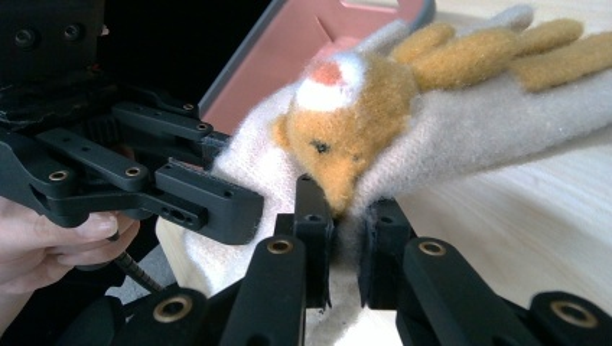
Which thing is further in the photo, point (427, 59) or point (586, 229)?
point (586, 229)

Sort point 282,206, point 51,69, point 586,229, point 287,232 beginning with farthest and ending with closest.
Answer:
1. point 586,229
2. point 51,69
3. point 282,206
4. point 287,232

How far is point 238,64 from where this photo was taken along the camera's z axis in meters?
0.355

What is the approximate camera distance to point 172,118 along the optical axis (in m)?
0.152

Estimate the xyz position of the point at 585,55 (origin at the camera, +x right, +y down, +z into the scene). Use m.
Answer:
(0.076, -0.032, 0.085)

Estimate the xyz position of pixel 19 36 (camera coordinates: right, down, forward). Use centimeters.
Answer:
(-11.8, -5.6, 12.9)

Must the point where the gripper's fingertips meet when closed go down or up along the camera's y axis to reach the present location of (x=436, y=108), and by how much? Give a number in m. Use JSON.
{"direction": "up", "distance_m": 0.025}

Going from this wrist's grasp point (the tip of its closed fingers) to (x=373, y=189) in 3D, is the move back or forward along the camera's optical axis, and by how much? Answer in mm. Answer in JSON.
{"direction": "back", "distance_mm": 25}

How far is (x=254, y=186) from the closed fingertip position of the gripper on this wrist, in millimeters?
28

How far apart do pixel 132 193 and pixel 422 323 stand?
4.16 inches

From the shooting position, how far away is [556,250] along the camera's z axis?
0.659ft

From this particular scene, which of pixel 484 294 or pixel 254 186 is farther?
pixel 254 186

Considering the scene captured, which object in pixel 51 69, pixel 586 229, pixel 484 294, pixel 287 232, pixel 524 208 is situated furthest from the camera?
pixel 524 208

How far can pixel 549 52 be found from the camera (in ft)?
0.293

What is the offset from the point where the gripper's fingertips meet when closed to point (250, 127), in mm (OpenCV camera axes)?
(-30, -24, 9)

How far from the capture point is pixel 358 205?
89 mm

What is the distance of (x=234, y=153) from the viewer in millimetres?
120

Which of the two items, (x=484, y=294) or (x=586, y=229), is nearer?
(x=484, y=294)

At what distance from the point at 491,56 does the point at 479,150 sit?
2.7cm

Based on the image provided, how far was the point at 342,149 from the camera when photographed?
3.42 inches

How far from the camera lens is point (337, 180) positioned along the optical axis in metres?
0.089

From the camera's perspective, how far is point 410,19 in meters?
0.274

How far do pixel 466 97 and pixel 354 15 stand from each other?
0.294 metres

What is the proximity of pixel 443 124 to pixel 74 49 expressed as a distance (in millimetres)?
169

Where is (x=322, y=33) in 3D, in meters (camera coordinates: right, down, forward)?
(0.021, -0.175, 0.395)

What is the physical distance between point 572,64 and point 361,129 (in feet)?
0.199

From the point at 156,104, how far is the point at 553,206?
25.8 centimetres
